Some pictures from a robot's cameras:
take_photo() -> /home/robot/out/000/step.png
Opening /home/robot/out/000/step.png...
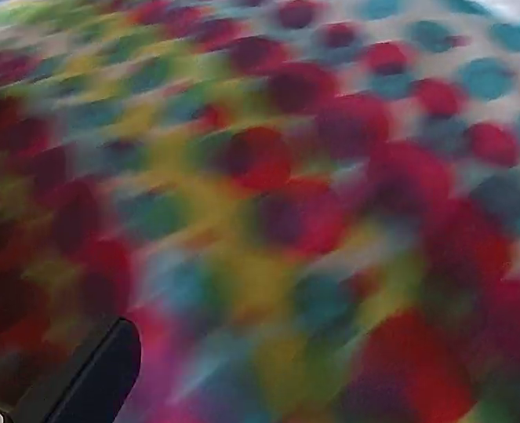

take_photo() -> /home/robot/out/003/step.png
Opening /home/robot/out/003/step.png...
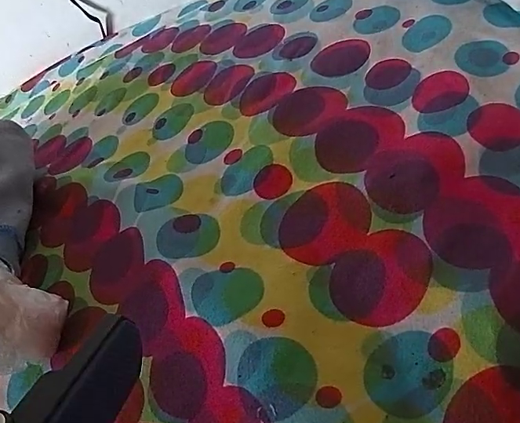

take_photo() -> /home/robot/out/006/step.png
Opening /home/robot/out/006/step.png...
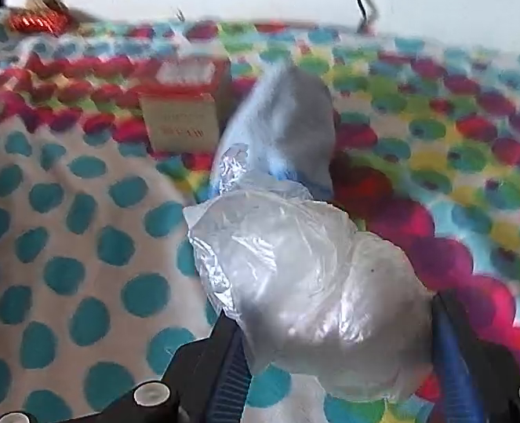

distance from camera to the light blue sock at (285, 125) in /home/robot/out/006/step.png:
24.5 cm
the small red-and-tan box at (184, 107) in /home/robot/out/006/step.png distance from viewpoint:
26.9 cm
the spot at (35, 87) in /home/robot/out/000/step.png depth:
22.9 cm
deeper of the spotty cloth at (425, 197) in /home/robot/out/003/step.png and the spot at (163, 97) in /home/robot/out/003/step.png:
The spot at (163, 97) in /home/robot/out/003/step.png
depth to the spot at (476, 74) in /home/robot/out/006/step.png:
33.5 cm
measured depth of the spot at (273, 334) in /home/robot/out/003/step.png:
14.0 cm
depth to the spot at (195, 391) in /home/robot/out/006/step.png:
8.2 cm
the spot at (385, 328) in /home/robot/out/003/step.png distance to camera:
13.0 cm
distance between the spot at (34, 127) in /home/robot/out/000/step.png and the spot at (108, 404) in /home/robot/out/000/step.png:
15.5 cm
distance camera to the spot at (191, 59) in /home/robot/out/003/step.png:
27.5 cm
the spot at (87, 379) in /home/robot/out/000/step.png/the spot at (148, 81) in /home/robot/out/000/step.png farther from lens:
The spot at (148, 81) in /home/robot/out/000/step.png
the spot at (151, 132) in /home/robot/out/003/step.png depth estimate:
24.4 cm
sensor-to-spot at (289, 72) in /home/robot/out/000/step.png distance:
19.5 cm
